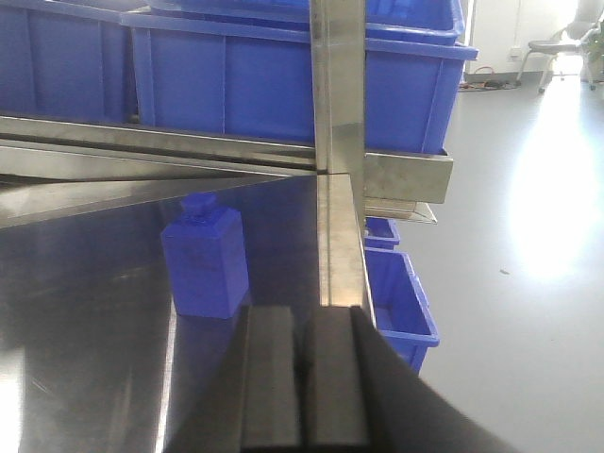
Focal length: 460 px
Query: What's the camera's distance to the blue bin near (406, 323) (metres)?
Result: I'd say 1.10 metres.
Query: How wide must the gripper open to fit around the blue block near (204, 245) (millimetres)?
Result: Probably around 56 millimetres.
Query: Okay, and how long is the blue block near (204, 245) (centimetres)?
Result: It's about 9 centimetres long.
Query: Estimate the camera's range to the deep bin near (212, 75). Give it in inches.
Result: It's 25 inches away.
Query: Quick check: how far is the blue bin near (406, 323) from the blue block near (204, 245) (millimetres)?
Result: About 876 millimetres.
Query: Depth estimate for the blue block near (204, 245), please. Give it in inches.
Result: Approximately 12 inches.
